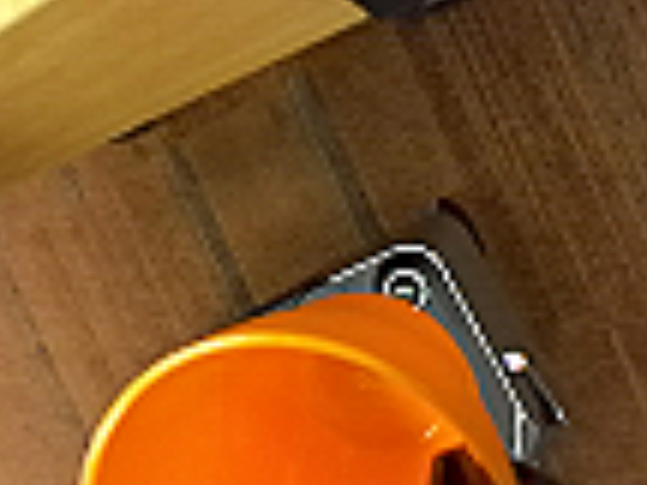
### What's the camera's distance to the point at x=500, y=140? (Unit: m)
Somewhere near 0.857 metres.

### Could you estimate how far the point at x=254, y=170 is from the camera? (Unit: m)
The point at x=254, y=170 sits about 1.066 metres away.

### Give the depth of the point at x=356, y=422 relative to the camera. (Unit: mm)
The camera is 189 millimetres from the point at x=356, y=422.

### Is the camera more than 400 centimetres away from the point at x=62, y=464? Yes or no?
no

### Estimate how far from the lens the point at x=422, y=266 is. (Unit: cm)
The point at x=422, y=266 sits about 65.5 centimetres away.

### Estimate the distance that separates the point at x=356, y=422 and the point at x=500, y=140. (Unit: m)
Roughly 0.759 metres.

